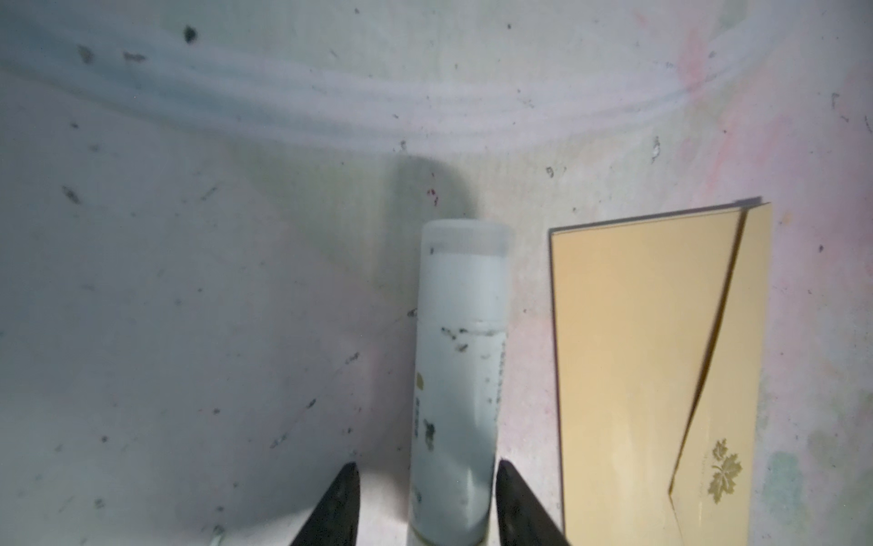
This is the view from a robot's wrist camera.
What about the glue stick at (456, 354), within 7 cm of the jaw tips? -> Yes.
